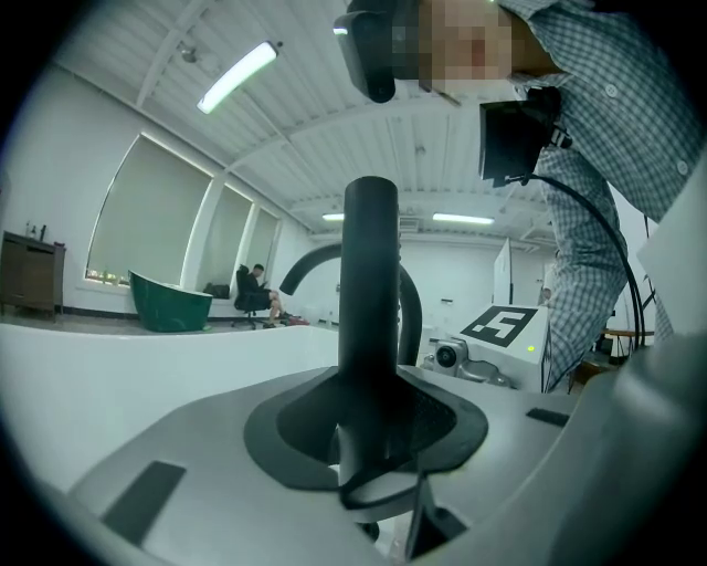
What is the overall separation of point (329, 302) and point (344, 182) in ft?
10.770

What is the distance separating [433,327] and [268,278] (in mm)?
4136

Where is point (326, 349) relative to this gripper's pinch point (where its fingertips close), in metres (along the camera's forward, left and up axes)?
(0.985, 0.226, -0.421)

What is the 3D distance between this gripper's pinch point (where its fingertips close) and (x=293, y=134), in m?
2.845

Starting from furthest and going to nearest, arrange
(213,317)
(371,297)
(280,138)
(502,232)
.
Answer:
1. (502,232)
2. (213,317)
3. (280,138)
4. (371,297)

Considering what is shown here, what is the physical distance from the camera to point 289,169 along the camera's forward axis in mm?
2723

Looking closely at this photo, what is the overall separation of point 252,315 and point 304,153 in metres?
3.418

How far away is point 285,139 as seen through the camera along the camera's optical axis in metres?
1.832

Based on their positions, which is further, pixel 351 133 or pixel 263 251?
pixel 263 251

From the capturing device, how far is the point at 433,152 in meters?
2.022

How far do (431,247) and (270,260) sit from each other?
421.0 centimetres

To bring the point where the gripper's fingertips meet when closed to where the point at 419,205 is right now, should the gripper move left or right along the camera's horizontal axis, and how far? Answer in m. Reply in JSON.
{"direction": "right", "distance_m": 1.322}

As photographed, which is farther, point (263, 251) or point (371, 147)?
point (263, 251)

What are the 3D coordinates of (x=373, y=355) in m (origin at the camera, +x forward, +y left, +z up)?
(0.082, -0.008, -0.038)

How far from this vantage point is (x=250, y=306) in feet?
9.199

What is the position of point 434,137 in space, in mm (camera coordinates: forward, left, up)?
(1780, -1074, 2019)

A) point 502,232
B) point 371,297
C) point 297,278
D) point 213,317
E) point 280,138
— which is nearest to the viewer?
point 371,297

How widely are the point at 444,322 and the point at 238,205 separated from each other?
5589mm

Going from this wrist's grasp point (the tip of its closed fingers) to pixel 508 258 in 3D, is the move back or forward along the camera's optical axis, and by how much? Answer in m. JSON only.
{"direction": "forward", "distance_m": 1.605}

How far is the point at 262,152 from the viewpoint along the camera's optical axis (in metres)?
2.052

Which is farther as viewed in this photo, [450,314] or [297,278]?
[450,314]

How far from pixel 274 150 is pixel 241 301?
9.125 ft

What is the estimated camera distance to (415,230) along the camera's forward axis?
3.994 metres

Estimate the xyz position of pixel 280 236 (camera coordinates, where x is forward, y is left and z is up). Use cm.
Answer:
(395.0, 198.6, 116.2)

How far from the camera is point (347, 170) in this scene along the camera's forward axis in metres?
2.725

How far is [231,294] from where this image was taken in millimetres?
2958

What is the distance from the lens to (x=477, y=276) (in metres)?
3.857
